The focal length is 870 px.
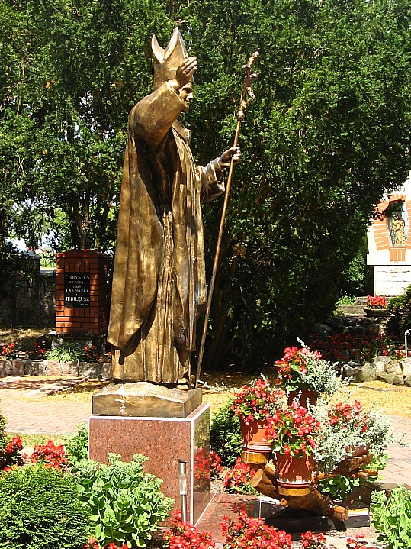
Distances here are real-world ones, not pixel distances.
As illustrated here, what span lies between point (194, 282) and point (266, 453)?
138 centimetres

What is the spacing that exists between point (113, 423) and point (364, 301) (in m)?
18.5

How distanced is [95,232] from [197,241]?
1121 centimetres

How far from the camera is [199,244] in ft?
21.4

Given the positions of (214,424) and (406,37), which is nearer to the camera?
(214,424)

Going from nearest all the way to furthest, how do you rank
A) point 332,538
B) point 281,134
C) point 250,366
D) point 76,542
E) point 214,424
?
point 76,542 < point 332,538 < point 214,424 < point 281,134 < point 250,366

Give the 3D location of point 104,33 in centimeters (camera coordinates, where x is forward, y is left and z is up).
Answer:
(1302, 153, 366)

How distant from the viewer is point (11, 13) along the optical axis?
1370cm

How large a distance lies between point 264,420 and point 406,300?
11.9 metres

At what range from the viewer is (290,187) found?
13474 millimetres

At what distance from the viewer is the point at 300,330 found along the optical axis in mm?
15345

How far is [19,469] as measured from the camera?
552 cm

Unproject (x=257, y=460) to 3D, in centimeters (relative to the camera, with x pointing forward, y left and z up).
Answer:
(670, -39, -139)

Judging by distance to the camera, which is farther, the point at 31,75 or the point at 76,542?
the point at 31,75

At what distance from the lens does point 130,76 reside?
13.5 m

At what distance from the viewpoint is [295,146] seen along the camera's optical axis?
12.7m

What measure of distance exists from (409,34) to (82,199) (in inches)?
263

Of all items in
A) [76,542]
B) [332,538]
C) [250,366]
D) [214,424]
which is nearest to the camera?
[76,542]

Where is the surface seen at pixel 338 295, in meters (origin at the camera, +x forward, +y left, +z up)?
(18.00, -2.77, -0.44)

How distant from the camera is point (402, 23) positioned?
47.2ft

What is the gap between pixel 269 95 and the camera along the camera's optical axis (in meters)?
13.6

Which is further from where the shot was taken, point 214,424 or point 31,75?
point 31,75

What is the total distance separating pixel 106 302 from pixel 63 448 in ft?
32.3
